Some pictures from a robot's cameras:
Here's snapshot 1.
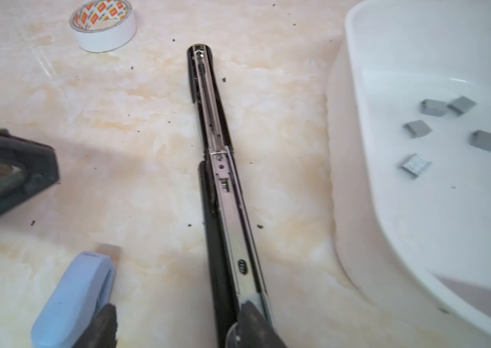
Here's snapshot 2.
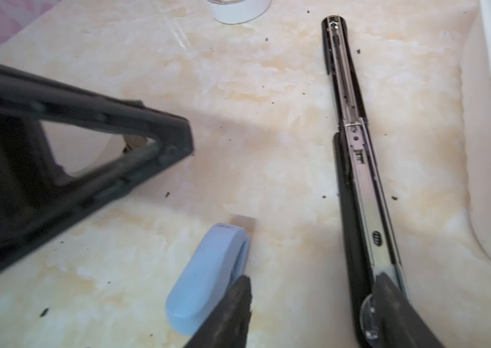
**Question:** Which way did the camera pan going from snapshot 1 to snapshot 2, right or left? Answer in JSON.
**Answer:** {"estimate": "left"}

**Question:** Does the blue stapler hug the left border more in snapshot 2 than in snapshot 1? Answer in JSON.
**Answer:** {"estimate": "no"}

